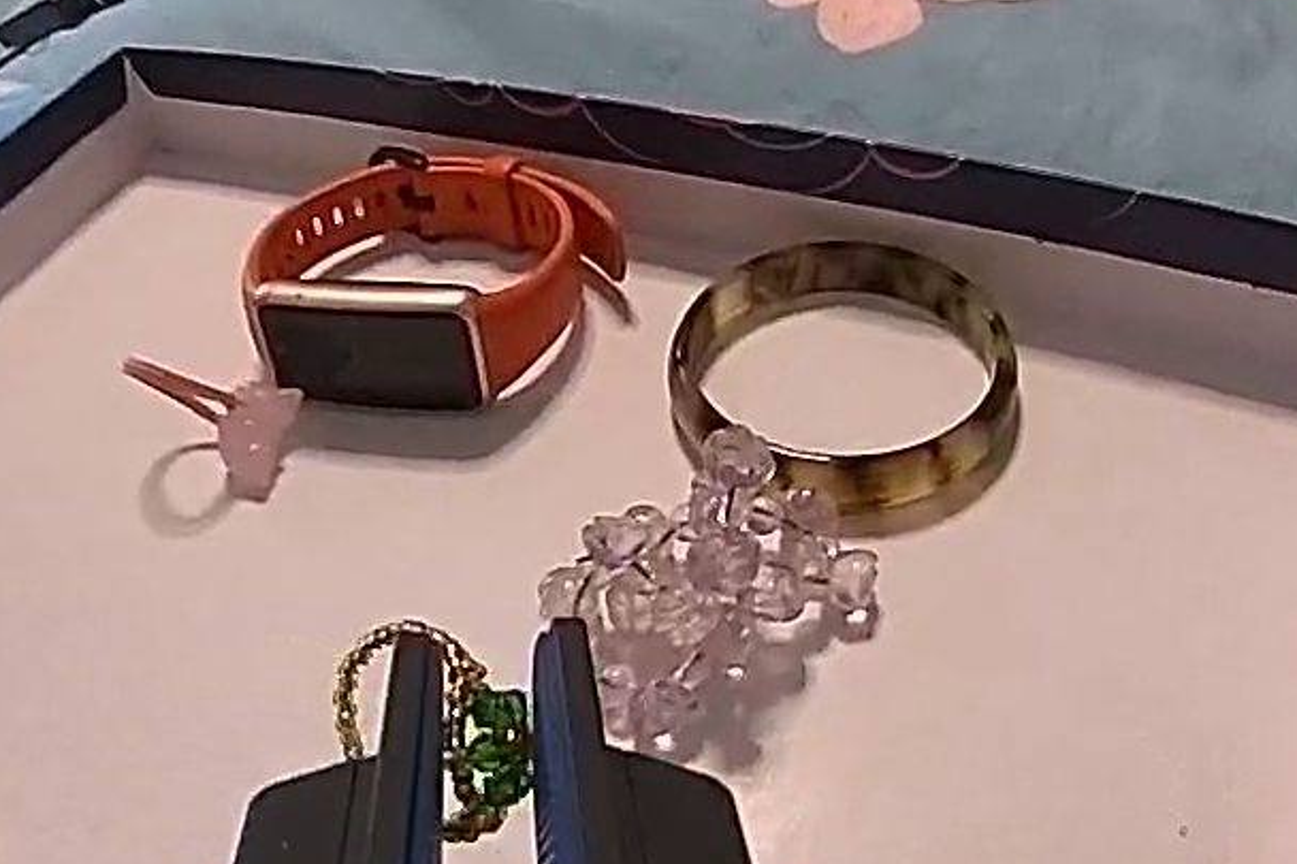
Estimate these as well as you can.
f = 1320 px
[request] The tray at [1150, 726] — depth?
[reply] 16.5 centimeters
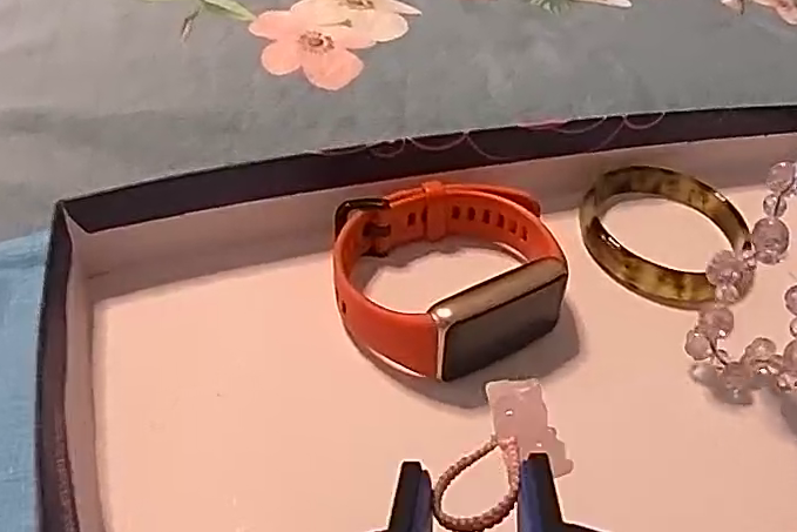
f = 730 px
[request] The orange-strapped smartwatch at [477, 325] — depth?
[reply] 18.3 centimeters
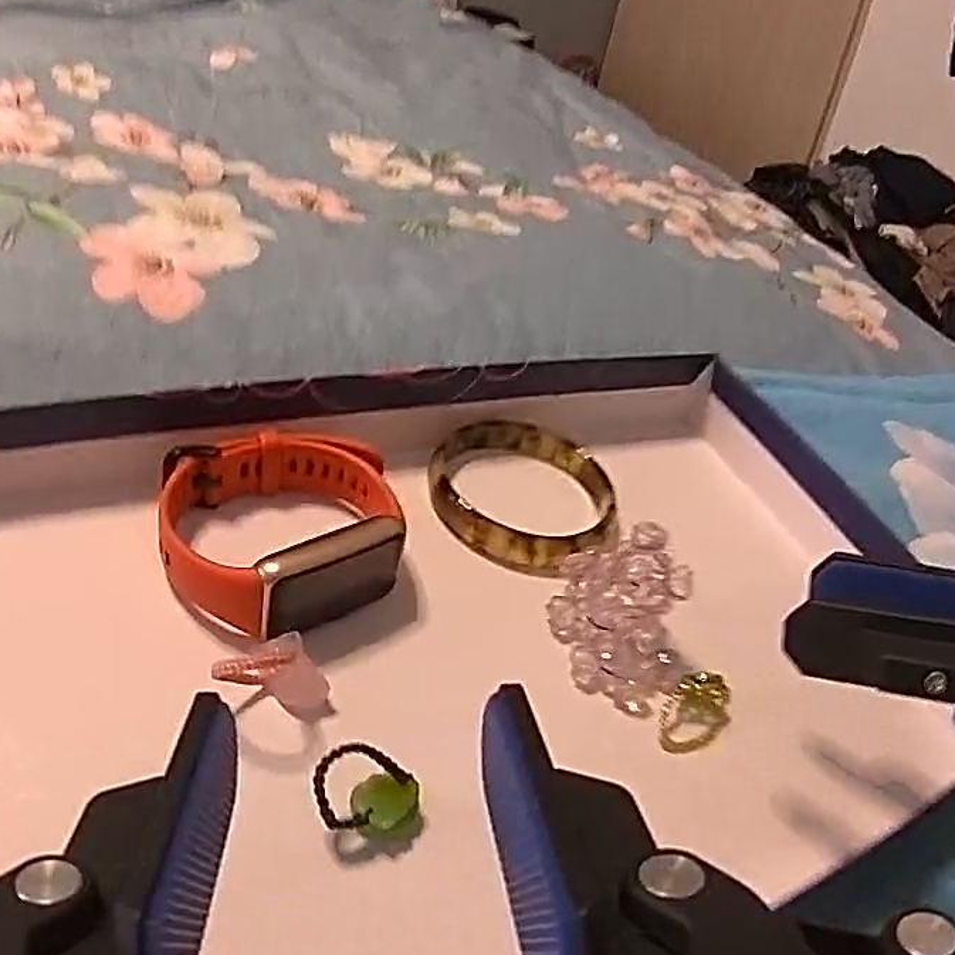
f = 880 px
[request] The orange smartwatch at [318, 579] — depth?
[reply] 20.9 centimeters
